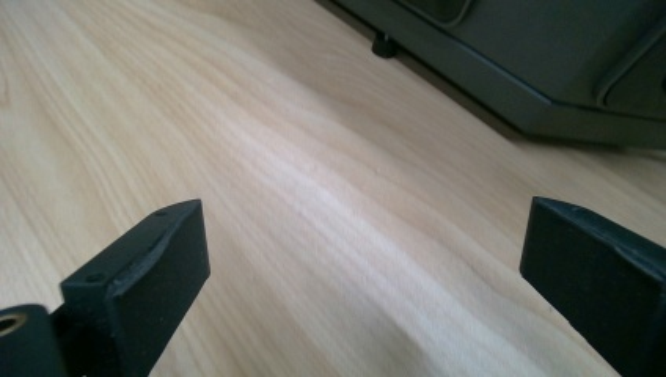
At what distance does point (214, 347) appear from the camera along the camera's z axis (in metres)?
0.11
